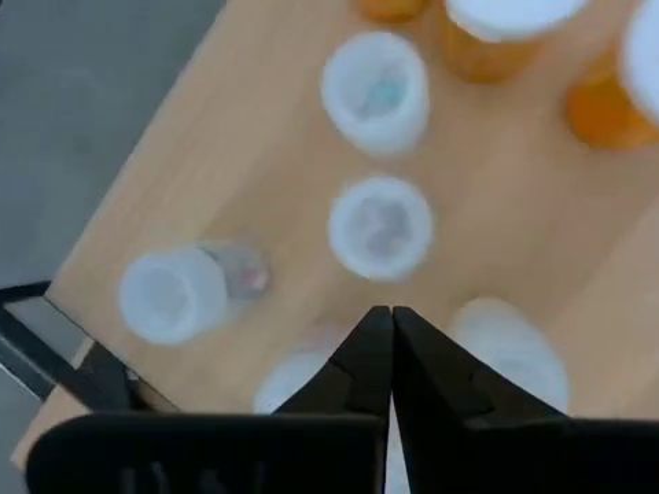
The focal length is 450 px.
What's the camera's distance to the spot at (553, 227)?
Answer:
Maybe 17.7 centimeters.
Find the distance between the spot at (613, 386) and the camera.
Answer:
Close to 31.2 centimeters.
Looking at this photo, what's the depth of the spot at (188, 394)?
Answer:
Its depth is about 21.9 centimeters.
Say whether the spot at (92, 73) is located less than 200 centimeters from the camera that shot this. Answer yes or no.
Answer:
yes
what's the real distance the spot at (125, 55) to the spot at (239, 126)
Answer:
Around 114.6 centimeters, point to point.
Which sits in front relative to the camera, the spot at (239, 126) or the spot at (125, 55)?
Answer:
The spot at (239, 126) is nearer the lens.
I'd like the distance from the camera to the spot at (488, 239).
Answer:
Roughly 18.3 centimeters.
